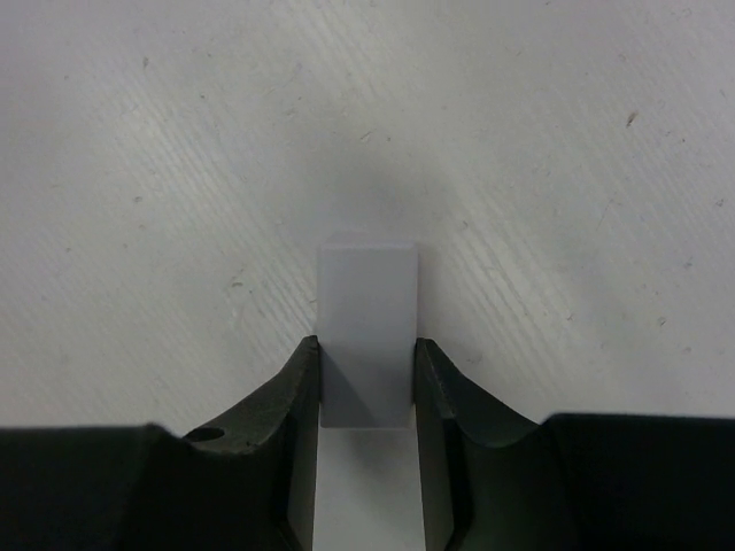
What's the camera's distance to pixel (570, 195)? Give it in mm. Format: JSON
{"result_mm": 143}
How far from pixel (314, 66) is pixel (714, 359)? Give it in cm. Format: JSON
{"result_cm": 16.2}
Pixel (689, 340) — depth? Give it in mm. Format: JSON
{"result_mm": 146}
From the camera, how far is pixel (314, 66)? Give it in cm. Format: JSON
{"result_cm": 14.3}
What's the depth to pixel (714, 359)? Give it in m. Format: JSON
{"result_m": 0.147}
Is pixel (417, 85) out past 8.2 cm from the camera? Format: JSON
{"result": true}
